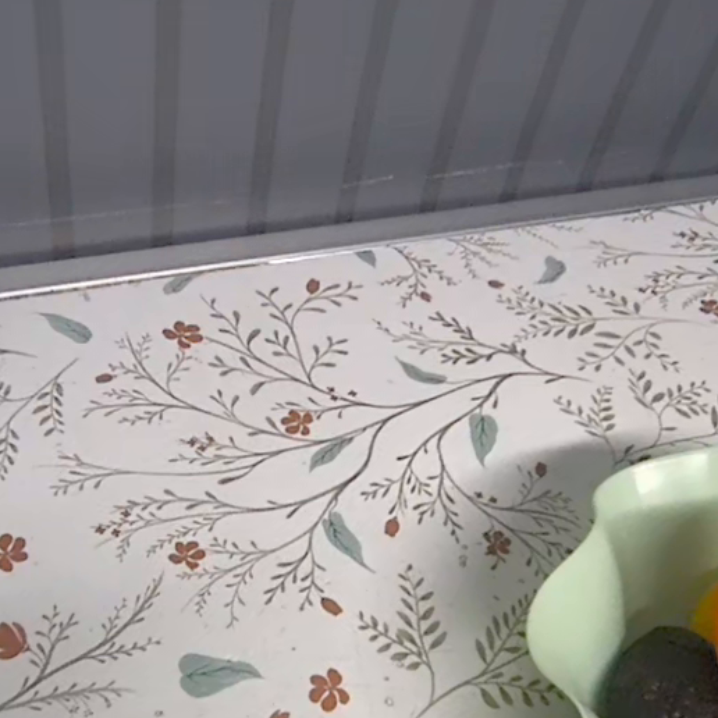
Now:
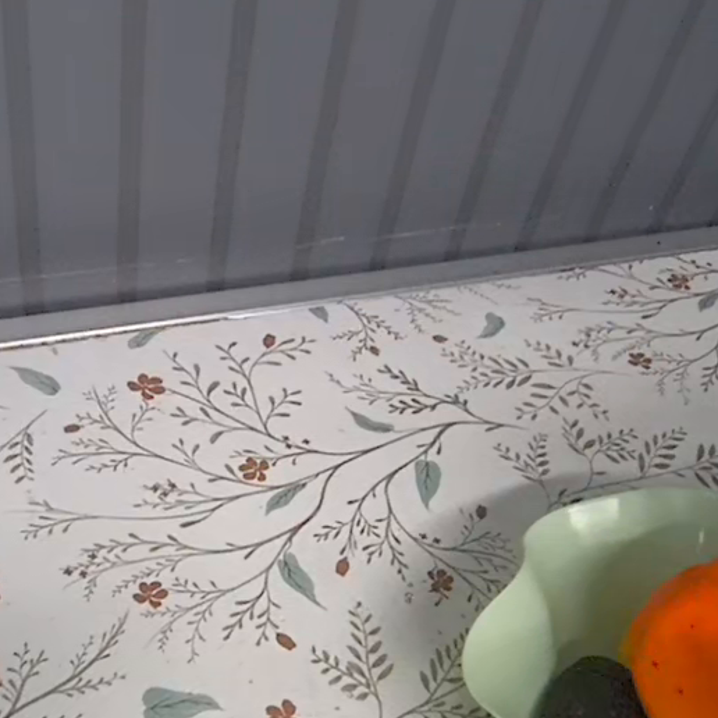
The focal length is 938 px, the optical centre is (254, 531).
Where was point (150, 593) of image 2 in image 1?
[187, 553]
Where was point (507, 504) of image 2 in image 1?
[568, 461]
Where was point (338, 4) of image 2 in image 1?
out of view
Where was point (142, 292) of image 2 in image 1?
[178, 236]
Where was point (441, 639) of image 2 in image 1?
[499, 605]
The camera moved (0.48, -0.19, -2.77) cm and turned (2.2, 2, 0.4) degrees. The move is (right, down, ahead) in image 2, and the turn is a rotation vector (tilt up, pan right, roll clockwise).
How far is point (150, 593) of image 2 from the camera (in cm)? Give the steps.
Match in image 1: (187, 553)
Lens distortion: small
Without the rotation = (187, 553) rotated by (-2.2, -2, -0.4) degrees = (154, 590)
Disparity in x = 154 − 150 = 4 px, too small to triangulate
Depth by eye ≈ 42.4 cm
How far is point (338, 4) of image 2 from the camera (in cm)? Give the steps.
Match in image 1: out of view, so can't triangulate
Depth by eye ≈ 48.0 cm
